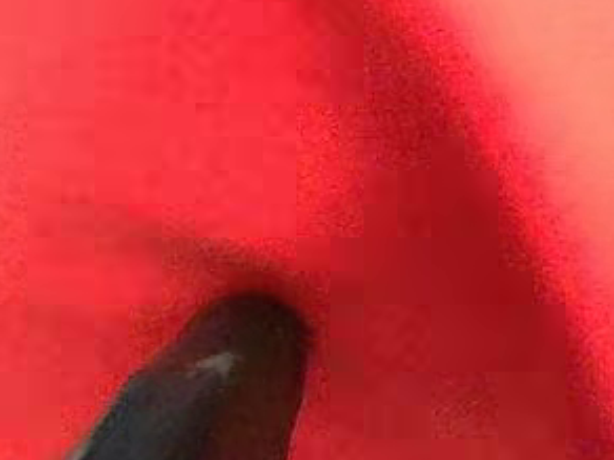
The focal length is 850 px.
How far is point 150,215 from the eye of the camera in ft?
0.35

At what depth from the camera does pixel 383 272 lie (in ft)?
0.31

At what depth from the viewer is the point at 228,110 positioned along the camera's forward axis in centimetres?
9.6

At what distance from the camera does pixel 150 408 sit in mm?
73

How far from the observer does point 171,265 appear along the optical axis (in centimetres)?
10.6

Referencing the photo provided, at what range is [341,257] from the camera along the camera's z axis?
0.10 m

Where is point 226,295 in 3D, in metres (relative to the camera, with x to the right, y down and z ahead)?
(-0.009, 0.007, 0.094)

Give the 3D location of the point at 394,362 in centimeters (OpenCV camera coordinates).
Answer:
(1.0, 1.5, 9.8)

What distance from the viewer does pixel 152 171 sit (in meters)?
0.10

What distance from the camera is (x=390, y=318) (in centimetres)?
9.5

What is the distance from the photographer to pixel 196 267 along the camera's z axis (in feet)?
0.35
